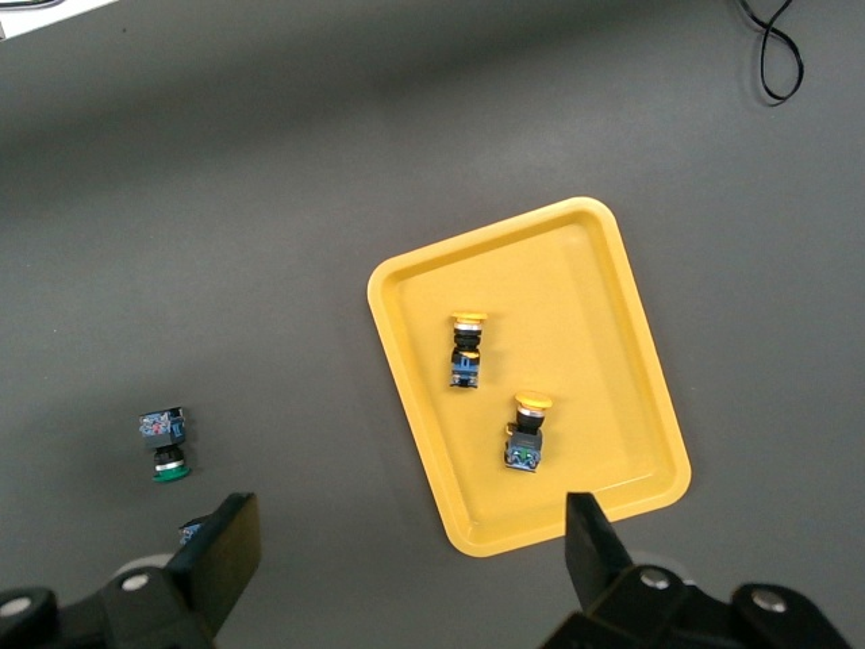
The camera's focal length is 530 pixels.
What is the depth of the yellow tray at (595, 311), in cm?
55.1
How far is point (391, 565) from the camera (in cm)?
60.4
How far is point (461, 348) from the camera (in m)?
0.544
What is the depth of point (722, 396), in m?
0.557
